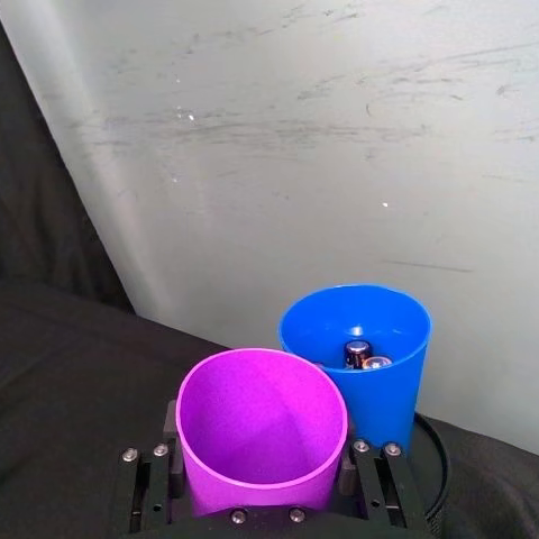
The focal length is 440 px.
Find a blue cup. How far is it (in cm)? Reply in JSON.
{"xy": [378, 314], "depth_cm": 22.1}
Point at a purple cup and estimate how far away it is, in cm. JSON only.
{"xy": [262, 420], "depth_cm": 16.3}
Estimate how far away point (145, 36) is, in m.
0.71
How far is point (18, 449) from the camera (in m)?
0.42
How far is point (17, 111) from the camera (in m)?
0.82
